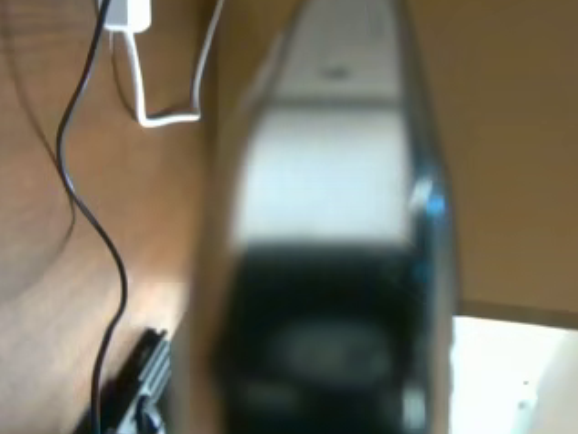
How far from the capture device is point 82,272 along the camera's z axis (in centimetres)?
51.1

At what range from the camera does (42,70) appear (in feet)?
1.410

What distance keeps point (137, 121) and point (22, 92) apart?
0.671 ft

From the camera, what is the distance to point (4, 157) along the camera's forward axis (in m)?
0.391

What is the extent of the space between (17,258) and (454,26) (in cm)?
64.4

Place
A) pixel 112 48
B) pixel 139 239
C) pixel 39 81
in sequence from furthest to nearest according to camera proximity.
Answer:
pixel 139 239 → pixel 112 48 → pixel 39 81

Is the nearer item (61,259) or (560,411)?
(61,259)

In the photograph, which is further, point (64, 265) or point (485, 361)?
point (485, 361)

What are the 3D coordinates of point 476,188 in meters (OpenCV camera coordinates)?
(0.286, -0.043, 0.877)

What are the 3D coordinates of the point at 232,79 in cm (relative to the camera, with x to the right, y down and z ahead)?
(-8.2, -20.7, 93.5)

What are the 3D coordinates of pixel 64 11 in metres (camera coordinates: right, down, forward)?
(-0.158, -0.145, 0.457)

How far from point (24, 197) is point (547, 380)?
2.759 meters

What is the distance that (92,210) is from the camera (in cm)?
51.9

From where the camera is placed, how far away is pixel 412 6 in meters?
0.821

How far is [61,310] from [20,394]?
0.074 meters

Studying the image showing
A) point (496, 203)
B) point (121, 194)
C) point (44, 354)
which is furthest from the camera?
point (496, 203)

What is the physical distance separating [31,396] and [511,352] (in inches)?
101.31

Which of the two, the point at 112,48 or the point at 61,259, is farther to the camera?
the point at 112,48

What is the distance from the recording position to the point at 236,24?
2.981 feet

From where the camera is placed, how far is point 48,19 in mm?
435

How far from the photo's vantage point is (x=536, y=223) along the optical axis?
0.878 m

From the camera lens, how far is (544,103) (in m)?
0.823

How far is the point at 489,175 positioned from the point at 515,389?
218.3 cm
